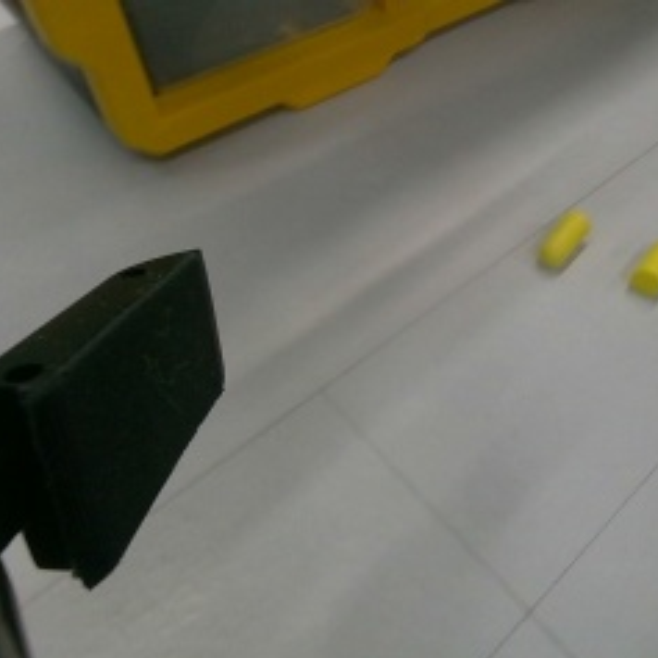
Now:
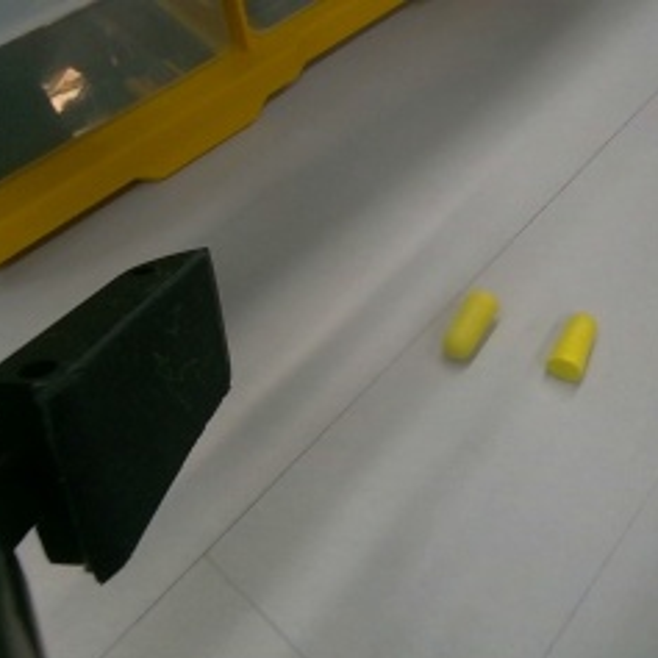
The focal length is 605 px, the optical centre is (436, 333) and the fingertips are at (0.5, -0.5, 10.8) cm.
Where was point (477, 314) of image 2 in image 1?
[567, 238]
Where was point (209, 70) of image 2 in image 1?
[350, 23]
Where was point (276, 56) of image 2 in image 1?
[405, 19]
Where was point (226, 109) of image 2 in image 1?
[359, 58]
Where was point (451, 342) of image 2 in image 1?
[544, 256]
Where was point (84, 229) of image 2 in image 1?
[233, 140]
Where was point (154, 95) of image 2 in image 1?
[304, 36]
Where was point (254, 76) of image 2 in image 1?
[385, 33]
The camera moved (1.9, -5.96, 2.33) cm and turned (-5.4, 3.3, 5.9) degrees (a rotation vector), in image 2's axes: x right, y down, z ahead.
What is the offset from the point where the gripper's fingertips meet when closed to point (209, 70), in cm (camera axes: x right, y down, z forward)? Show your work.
Match in image 1: (350, 23)
Lens distortion: small
Corrected for the turn = (350, 23) rotated by (5.4, -3.3, -5.9) degrees = (272, -44)
Disparity in y = -44 - 70 = -114 px
Pixels from centre = -44 - 333 = -377 px
Depth = (focal length * move down - pixels from centre * move ahead) / disparity = (605 * (-5.96) - (-377) * 2.33) / (-114) = (-3605.8 - (-878.41)) / (-114) = -2727.39 / (-114) = 23.9 cm
Right of the camera = (x - centre x) * depth / focal length = (209 - 436) * 23.9 / 605 = -9.0 cm
Down from the camera = (y - centre y) * depth / focal length = (70 - 333) * 23.9 / 605 = -10.4 cm
Offset = (right, down, depth) - fingertips = (-9.0, -10.4, 23.9) - (0.5, -0.5, 10.8) = (-9.5, -9.9, 13.1) cm
Between the fingers? no
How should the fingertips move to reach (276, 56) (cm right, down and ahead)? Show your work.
Match in image 1: (405, 19)
Lens distortion: small
Corrected for the turn = (405, 19) rotated by (5.4, -3.3, -5.9) degrees = (330, -52)
Disparity in y = -52 - 56 = -108 px
Pixels from centre = -52 - 333 = -385 px
Depth = (focal length * move down - pixels from centre * move ahead) / disparity = (605 * (-5.96) - (-385) * 2.33) / (-108) = (-3605.8 - (-897.05)) / (-108) = -2708.75 / (-108) = 25.1 cm
Right of the camera = (x - centre x) * depth / focal length = (276 - 436) * 25.1 / 605 = -6.6 cm
Down from the camera = (y - centre y) * depth / focal length = (56 - 333) * 25.1 / 605 = -11.5 cm
Offset = (right, down, depth) - fingertips = (-6.6, -11.5, 25.1) - (0.5, -0.5, 10.8) = (-7.1, -11.0, 14.3) cm
Between the fingers? no
